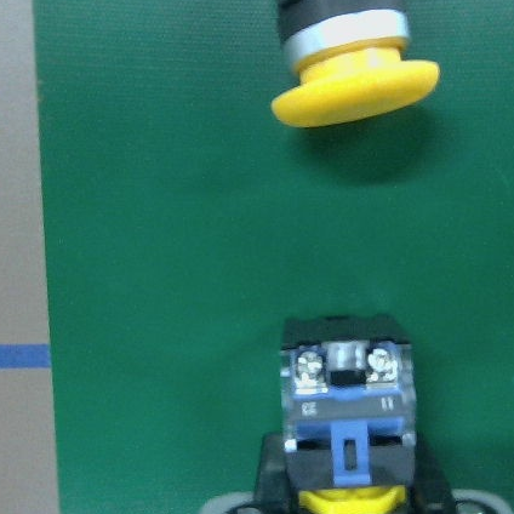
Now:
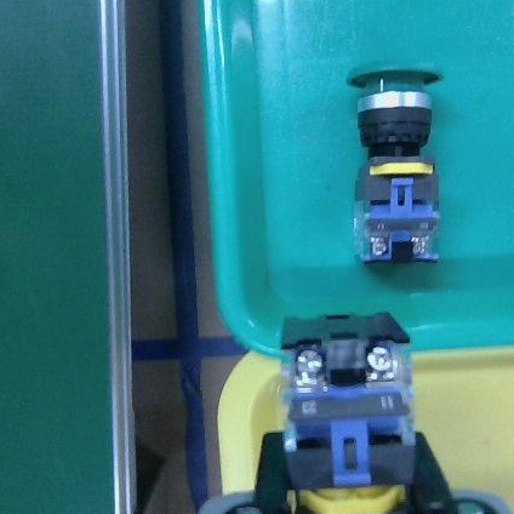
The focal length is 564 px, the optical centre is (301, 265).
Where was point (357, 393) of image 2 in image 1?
moved
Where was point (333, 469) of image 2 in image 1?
moved
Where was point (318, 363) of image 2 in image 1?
moved
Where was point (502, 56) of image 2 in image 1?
out of view
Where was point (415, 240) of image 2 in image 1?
out of view
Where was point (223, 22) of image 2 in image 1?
out of view
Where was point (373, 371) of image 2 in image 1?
moved
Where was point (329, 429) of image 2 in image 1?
moved
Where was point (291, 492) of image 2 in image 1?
moved
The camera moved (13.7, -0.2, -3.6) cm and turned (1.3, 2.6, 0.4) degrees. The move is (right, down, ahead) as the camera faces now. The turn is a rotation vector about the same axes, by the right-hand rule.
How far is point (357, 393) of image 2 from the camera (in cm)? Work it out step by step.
In image 1: it moved, so can't triangulate
Estimated depth: about 13.2 cm
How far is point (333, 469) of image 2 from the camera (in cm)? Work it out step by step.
In image 1: it moved, so can't triangulate
Estimated depth: about 12.9 cm
